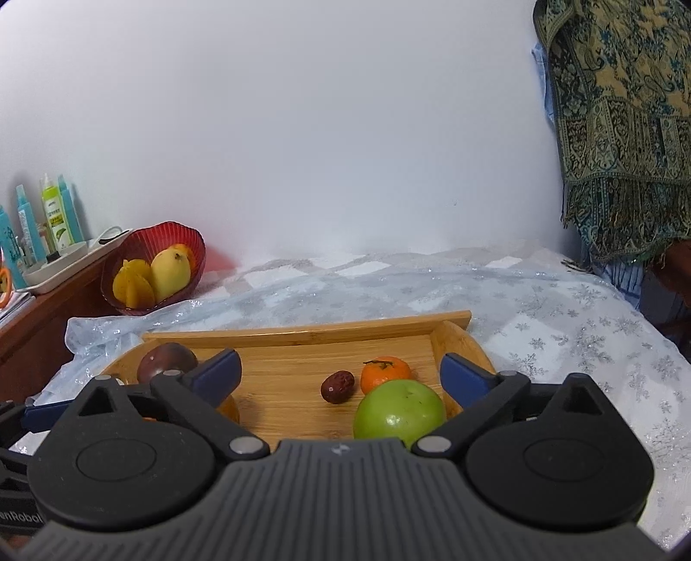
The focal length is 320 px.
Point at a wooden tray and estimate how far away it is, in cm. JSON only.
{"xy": [286, 363], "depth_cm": 30.2}
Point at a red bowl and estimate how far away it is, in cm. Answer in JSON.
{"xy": [142, 244], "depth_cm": 59.2}
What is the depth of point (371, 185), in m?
0.583
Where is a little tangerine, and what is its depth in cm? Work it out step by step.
Location: (385, 369)
Opposite edges: (360, 379), (407, 363)
Size in pixels = sqrt((407 - 360)^2 + (379 - 363)^2) = 50 px
True size: about 3.8 cm
Depth = focal length * true size / size in pixels = 320 * 3.8 / 50 = 24.3 cm
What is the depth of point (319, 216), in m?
0.617
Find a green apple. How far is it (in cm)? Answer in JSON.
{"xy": [404, 410], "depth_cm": 16.8}
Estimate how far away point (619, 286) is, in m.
0.436
